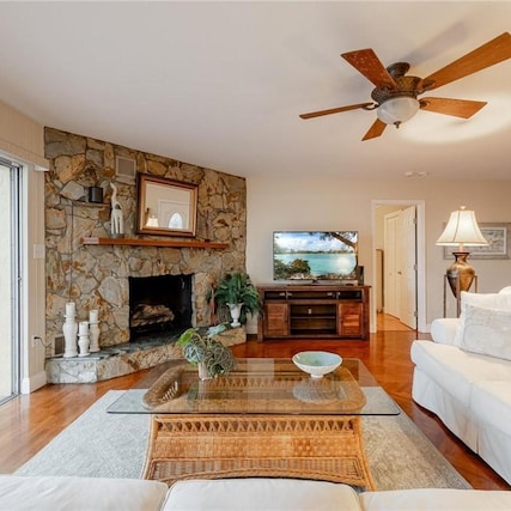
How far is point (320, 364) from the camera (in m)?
2.080
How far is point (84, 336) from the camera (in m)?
3.045
